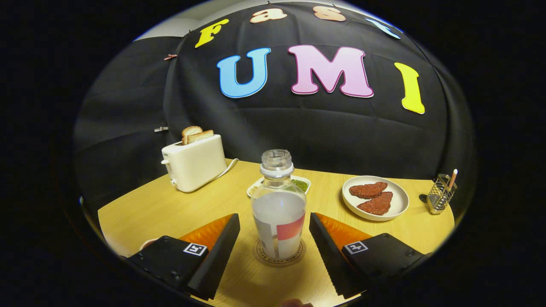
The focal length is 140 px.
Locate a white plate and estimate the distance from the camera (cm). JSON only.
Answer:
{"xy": [375, 198], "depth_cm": 27.0}

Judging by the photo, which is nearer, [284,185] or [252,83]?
[284,185]

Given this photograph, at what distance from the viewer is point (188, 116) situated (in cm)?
75.3

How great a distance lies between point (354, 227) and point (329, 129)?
1.409 feet

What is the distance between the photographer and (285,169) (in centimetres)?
11.2

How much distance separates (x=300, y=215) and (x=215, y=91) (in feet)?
2.578

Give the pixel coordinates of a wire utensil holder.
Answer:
(440,194)

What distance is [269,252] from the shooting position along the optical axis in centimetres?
14.6

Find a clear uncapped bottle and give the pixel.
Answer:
[278,204]

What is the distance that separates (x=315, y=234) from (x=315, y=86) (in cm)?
56.3

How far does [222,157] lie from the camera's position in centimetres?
49.7

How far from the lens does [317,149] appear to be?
0.565 meters

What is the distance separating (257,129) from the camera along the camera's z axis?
624mm

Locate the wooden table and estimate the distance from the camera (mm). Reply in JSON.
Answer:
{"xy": [170, 204], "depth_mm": 300}

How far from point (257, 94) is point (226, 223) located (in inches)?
23.81

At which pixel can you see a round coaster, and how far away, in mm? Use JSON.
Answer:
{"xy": [280, 262], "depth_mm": 148}

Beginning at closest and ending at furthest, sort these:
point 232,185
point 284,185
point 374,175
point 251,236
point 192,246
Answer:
1. point 192,246
2. point 284,185
3. point 251,236
4. point 232,185
5. point 374,175

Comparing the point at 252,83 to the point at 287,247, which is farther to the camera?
the point at 252,83

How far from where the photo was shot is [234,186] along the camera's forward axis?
412 mm

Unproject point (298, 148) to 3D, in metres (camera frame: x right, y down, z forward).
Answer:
(0.094, -0.054, 0.590)

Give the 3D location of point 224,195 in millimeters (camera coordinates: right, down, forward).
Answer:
(-145, 116, 360)

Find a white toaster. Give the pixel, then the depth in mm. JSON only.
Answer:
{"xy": [195, 164], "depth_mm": 384}

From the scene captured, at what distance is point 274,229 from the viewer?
0.379 ft
